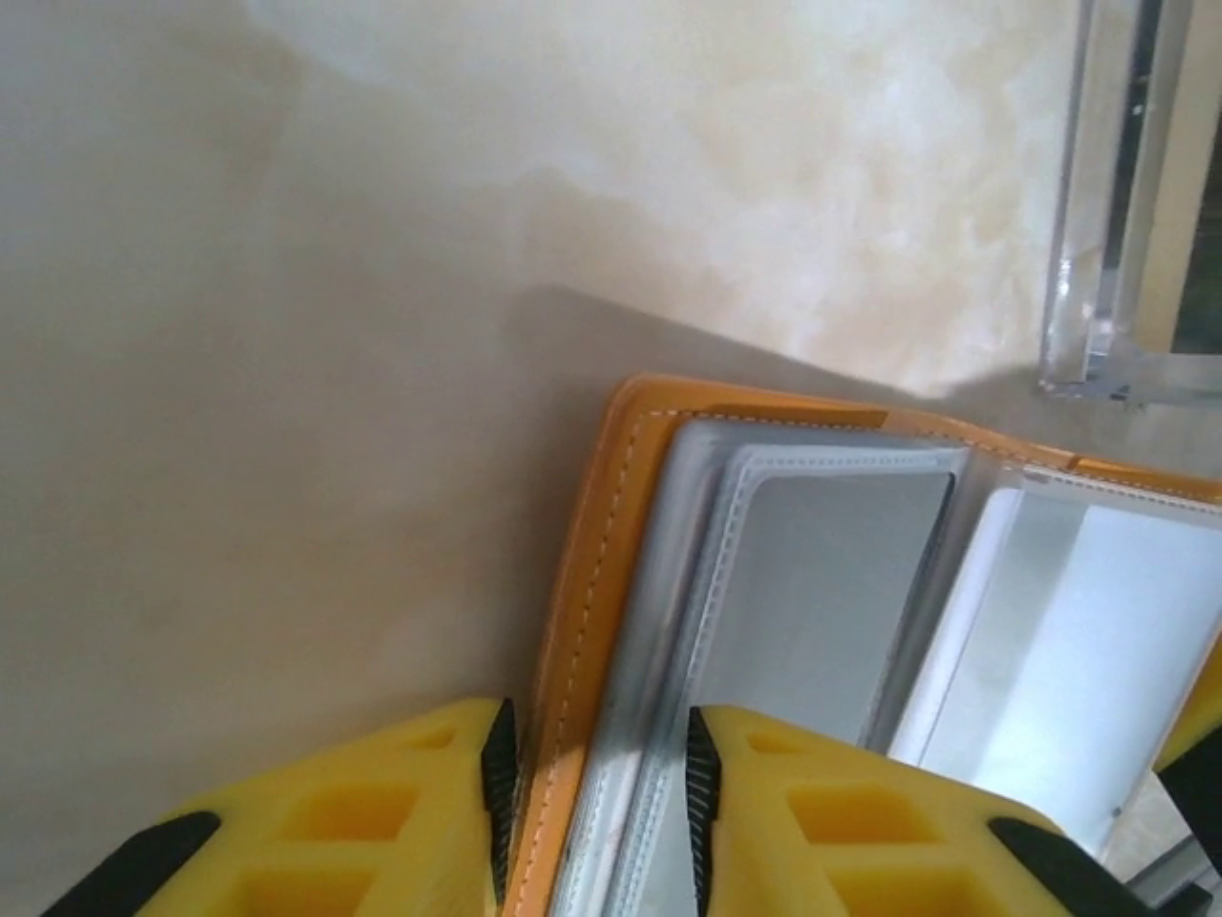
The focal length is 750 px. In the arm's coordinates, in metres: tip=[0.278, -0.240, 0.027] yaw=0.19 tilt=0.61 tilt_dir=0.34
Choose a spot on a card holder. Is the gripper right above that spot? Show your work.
Card holder: pixel (592, 554)
Where the gripper would land: (604, 739)
Gap right in the picture ≈ 0.002 m
Gap up in the picture ≈ 0.024 m
Picture right, in the arm's axes = (cos(yaw), sin(yaw)) = (cos(0.19), sin(0.19)) = (0.982, 0.189)
Picture up, in the arm's axes = (-sin(yaw), cos(yaw)) = (-0.189, 0.982)
Move = gap right × picture right + gap up × picture up = 0.002 × (0.982, 0.189) + 0.024 × (-0.189, 0.982) = (-0.003, 0.024) m
Target = tip + move = (0.278, -0.240) + (-0.003, 0.024) = (0.275, -0.216) m
Length of the move = √((-0.003)² + 0.024²) = 0.024 m
Lined up (within 0.02 m)? 0.024 ≥ 0.02, so no
